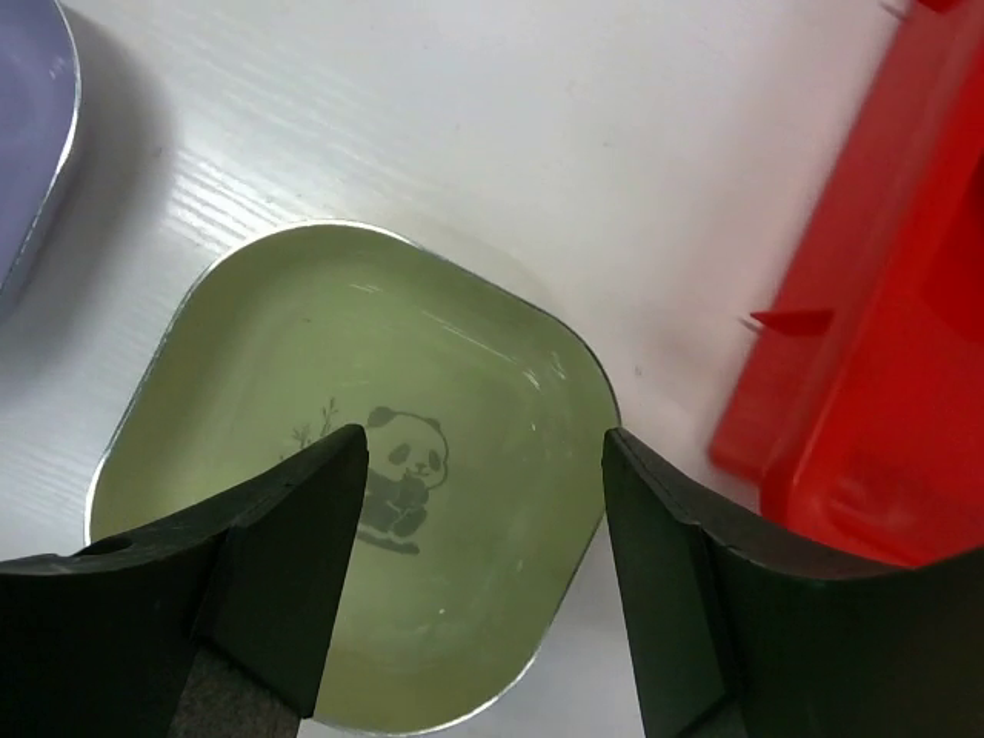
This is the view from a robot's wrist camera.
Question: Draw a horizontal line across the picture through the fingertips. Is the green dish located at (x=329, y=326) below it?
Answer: No.

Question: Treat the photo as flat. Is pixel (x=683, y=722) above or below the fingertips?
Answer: Below.

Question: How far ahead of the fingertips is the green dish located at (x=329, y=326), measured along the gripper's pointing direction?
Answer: 5.9 cm.

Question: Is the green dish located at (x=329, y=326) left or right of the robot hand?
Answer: Left.

